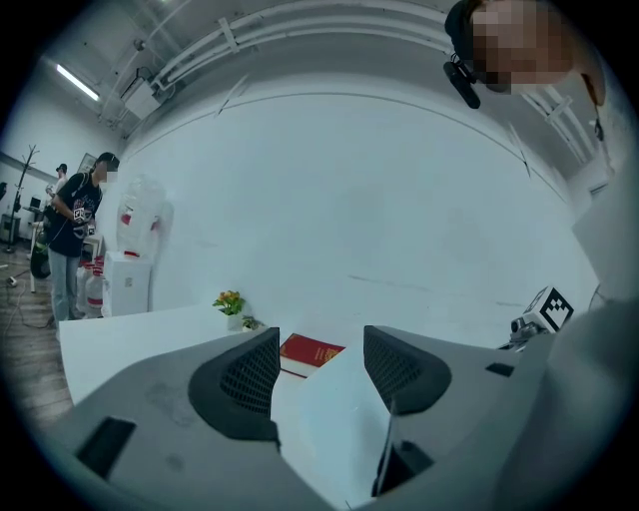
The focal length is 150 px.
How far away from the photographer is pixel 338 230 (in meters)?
0.569

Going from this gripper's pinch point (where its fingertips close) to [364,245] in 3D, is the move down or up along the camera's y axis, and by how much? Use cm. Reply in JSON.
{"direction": "up", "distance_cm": 8.9}

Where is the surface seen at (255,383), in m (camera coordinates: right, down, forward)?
(-0.035, 0.068, 0.061)

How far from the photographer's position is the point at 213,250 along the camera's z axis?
0.626m

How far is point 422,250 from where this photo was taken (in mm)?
520

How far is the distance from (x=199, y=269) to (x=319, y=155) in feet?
2.625

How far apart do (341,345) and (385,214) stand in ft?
1.748

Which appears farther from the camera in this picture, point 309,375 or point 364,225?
point 364,225

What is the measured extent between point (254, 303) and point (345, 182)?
63.3 cm

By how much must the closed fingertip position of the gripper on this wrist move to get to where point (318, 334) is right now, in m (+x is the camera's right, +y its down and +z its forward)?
(-0.020, 0.248, 0.415)

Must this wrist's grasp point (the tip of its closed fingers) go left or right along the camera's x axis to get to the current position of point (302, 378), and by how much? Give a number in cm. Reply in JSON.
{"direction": "left", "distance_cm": 6.2}

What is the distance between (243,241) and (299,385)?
0.573 m

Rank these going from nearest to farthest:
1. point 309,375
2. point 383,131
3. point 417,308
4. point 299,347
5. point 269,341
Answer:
point 269,341, point 309,375, point 299,347, point 417,308, point 383,131

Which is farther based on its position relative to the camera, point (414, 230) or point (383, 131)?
point (383, 131)

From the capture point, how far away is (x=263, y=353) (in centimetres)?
7.2

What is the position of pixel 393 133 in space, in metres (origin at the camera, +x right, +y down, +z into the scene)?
(0.370, -0.621, 0.601)

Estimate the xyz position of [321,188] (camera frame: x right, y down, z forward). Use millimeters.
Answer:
(3, -279, 600)

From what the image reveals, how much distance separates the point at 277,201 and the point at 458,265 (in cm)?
81.5

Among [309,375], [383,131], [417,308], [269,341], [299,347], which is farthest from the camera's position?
[383,131]

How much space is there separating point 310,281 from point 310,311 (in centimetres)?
11.3

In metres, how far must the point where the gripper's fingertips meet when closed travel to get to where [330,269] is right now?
0.443

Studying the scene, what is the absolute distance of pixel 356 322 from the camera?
515 millimetres

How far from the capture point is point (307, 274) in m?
0.561

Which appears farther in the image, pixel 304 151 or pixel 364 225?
pixel 304 151

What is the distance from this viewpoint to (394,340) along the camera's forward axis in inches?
2.66

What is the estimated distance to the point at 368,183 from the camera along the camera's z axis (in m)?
0.580

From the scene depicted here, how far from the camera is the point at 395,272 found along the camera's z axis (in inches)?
20.57
